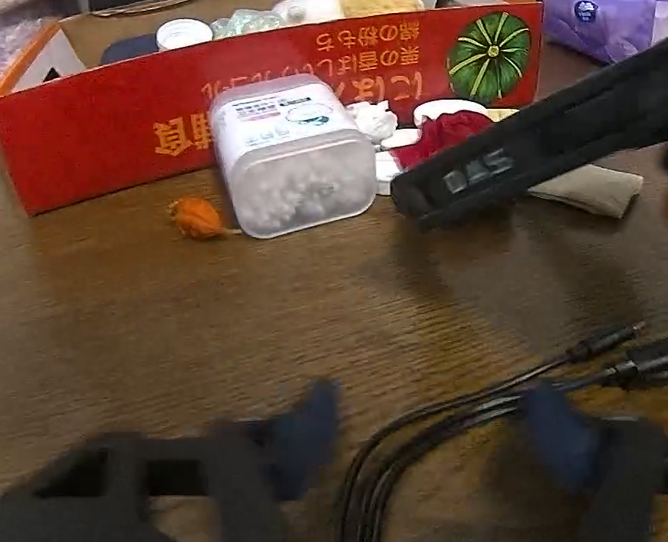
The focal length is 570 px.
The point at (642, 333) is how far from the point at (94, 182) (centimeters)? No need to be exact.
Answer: 27 centimeters
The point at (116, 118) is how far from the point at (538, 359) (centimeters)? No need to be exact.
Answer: 23 centimeters
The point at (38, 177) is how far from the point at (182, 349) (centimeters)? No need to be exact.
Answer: 15 centimeters
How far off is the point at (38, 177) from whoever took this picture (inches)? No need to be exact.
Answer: 11 inches
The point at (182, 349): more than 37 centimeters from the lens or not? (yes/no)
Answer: no
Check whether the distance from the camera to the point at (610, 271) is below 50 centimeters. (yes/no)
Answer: yes
